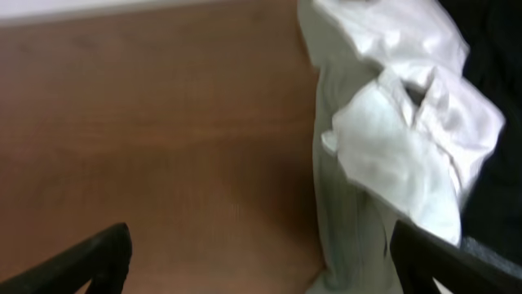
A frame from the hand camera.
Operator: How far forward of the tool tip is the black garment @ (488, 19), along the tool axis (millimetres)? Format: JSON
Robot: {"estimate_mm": 310}
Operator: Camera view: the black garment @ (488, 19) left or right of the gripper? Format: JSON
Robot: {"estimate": "right"}
